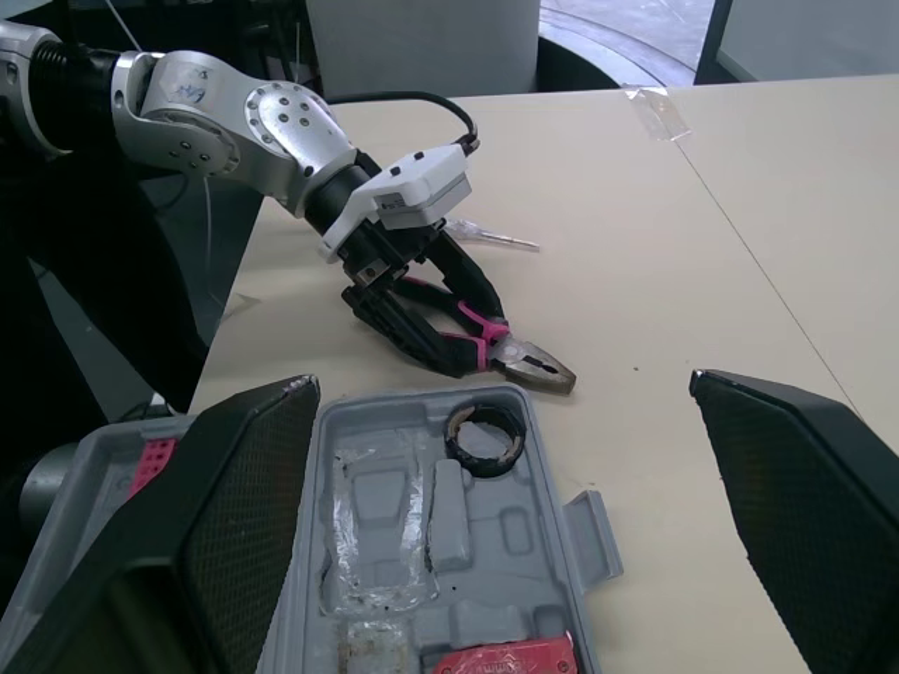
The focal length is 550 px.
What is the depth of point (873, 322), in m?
0.379
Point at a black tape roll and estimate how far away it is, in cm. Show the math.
Location: (492, 414)
Edge pixels: (452, 411), (514, 462)
Size in pixels = sqrt((514 - 452)^2 + (462 - 411)^2) = 80 px
Physical size ≈ 4.5 cm
Depth = focal length * physical size / size in pixels = 550 * 4.5 / 80 = 30.9 cm
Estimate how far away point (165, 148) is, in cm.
30.5
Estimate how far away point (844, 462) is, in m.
0.065
